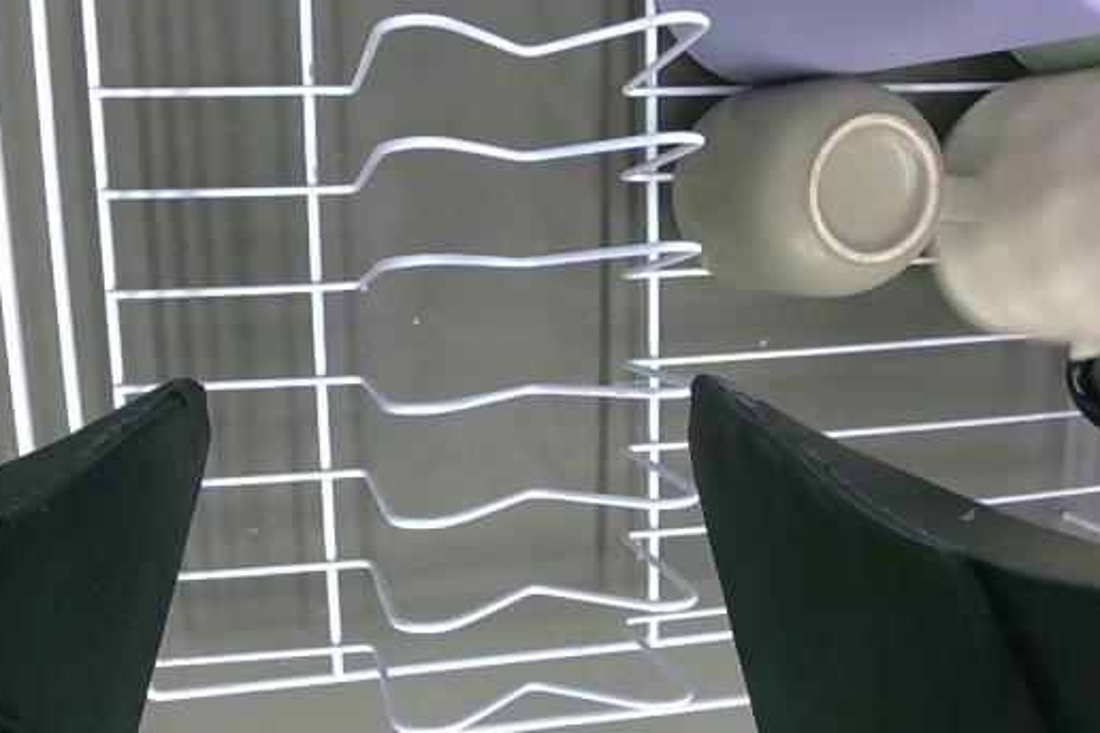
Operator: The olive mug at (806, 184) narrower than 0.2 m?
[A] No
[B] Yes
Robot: B
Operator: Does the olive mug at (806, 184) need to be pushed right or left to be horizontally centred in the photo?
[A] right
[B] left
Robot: B
